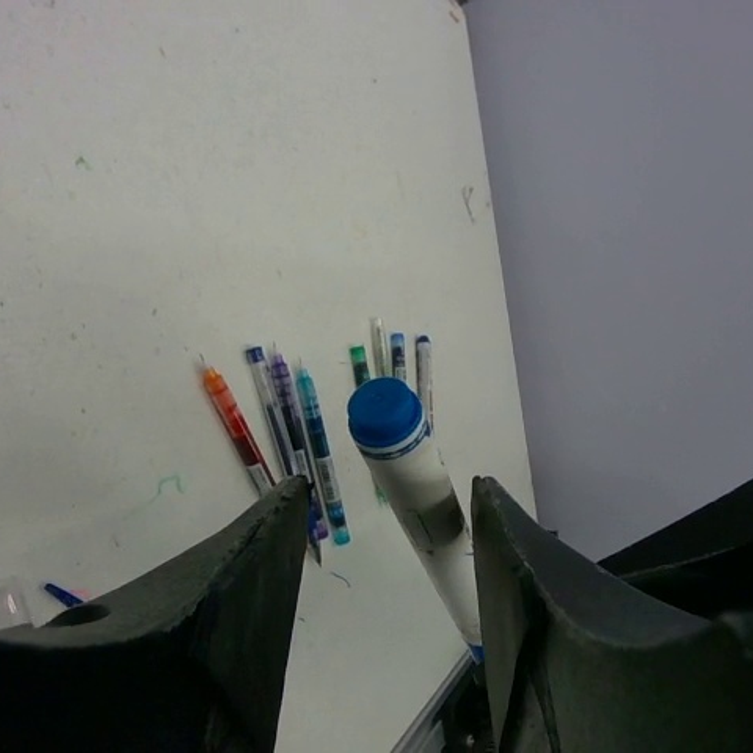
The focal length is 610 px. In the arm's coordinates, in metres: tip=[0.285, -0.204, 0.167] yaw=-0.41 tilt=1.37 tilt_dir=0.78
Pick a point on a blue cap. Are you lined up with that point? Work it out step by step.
Blue cap: at (385, 408)
Spot straight below the gripper: (12, 510)
Error right in the image ≈ -0.027 m, after correcting for the viewing angle (in raw pixels, the point is right of the landing spot)
Error up in the image ≈ 0.010 m
Image right, in the arm's axes = (cos(yaw), sin(yaw)) = (cos(-0.41), sin(-0.41)) = (0.917, -0.399)
Image up, in the arm's axes = (-sin(yaw), cos(yaw)) = (0.399, 0.917)
Move = error right × image right + error up × image up = -0.027 × (0.917, -0.399) + 0.010 × (0.399, 0.917) = (-0.021, 0.020) m
New position = tip + move = (0.285, -0.204) + (-0.021, 0.020) = (0.264, -0.184) m
Distance to move = √((-0.021)² + 0.020²) = 0.029 m
Lined up (within 0.02 m)? 0.029 ≥ 0.02, so no
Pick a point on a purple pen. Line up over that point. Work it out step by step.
Purple pen: at (281, 372)
Spot straight below the gripper: (12, 510)
Error right in the image ≈ 0.134 m
Error up in the image ≈ 0.090 m
Image right, in the arm's axes = (cos(yaw), sin(yaw)) = (cos(-0.41), sin(-0.41)) = (0.917, -0.399)
Image up, in the arm's axes = (-sin(yaw), cos(yaw)) = (0.399, 0.917)
Move = error right × image right + error up × image up = 0.134 × (0.917, -0.399) + 0.090 × (0.399, 0.917) = (0.159, 0.029) m
New position = tip + move = (0.285, -0.204) + (0.159, 0.029) = (0.444, -0.175) m
Distance to move = √(0.159² + 0.029²) = 0.162 m
Already lined up (within 0.02 m)? 0.162 ≥ 0.02, so no
